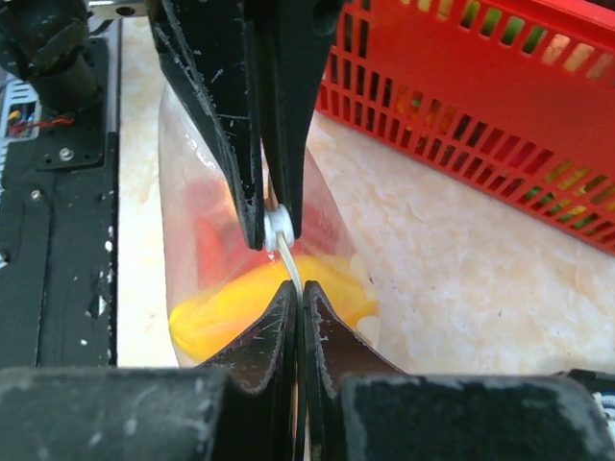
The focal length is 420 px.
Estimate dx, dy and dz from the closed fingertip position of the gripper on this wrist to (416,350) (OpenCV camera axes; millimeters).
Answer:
(103, 89, 233)

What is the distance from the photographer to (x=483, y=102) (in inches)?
13.51

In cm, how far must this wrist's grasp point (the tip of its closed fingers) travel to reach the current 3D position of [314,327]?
4.8

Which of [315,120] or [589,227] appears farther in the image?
[315,120]

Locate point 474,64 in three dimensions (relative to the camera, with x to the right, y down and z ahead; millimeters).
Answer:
(129, -128, 318)

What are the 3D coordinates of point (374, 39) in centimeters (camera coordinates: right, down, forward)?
(5.7, -16.1, 35.0)

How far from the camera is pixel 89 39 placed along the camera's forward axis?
0.534 metres

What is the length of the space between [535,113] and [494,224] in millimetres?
146

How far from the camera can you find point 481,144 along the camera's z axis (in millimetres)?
385

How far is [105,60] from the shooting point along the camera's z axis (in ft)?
1.706

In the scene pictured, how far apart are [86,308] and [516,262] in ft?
1.394

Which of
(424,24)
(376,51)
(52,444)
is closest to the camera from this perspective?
(52,444)

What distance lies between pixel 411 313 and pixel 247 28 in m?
0.344

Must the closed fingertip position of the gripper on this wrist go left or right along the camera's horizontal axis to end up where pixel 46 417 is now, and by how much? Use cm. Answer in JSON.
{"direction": "left", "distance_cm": 1.8}

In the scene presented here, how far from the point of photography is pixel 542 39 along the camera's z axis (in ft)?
0.888

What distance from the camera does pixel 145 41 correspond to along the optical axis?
0.549 metres

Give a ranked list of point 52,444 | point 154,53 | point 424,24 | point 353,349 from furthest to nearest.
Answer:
point 154,53 → point 424,24 → point 353,349 → point 52,444

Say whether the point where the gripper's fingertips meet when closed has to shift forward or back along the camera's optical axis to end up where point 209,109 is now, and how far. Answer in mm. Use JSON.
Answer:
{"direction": "back", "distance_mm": 36}

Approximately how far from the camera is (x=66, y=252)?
412mm

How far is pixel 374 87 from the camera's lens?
40.9cm

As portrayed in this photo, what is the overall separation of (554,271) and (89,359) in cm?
45.6

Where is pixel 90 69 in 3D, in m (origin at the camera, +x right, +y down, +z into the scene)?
(-0.265, -0.197, 0.511)

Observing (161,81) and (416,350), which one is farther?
(161,81)

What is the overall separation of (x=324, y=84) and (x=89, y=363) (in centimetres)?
35.0

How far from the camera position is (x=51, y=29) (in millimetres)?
377

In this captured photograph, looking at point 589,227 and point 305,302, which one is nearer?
point 305,302

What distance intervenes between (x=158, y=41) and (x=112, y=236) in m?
0.329
